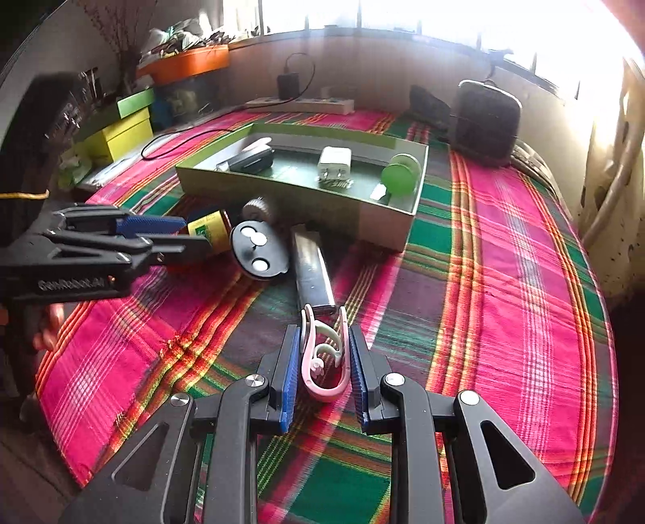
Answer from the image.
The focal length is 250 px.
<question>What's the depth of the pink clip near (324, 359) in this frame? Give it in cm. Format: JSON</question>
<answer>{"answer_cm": 11.4}</answer>
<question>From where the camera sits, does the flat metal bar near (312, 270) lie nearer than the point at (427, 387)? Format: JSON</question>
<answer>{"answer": false}</answer>
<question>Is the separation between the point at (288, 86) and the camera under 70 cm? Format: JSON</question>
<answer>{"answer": true}</answer>
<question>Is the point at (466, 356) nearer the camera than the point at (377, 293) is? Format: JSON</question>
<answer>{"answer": true}</answer>
